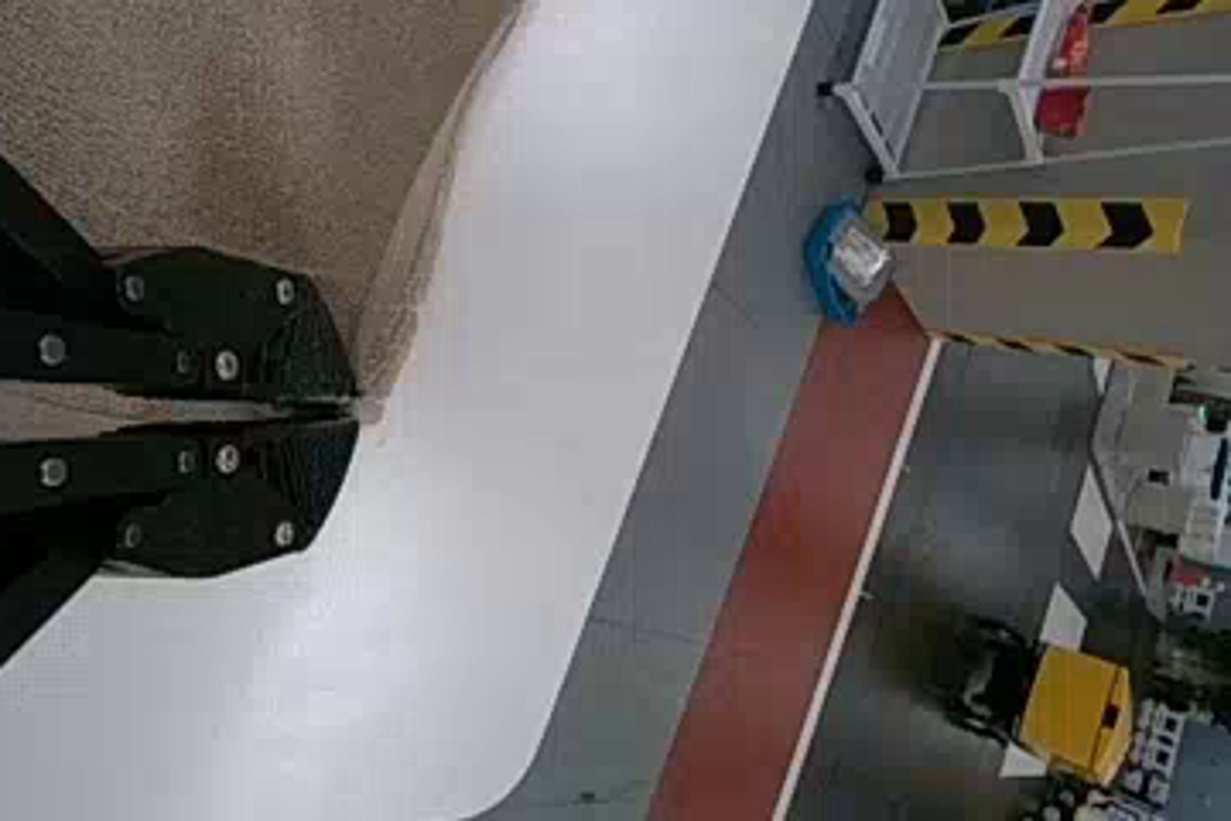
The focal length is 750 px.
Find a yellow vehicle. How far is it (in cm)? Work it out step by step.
Position in the image: (1041, 696)
Opposite edges: (1026, 746), (1060, 649)
Size in the image = √((1060 - 1026)² + (746 - 649)²) = 103 px
Real size ≈ 51.7 cm
Depth = focal length × real size / size in the image = 750 × 51.7 / 103 = 376.5 cm
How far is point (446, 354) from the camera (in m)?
0.31
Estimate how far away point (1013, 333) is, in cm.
246.9
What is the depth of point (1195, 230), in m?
1.70
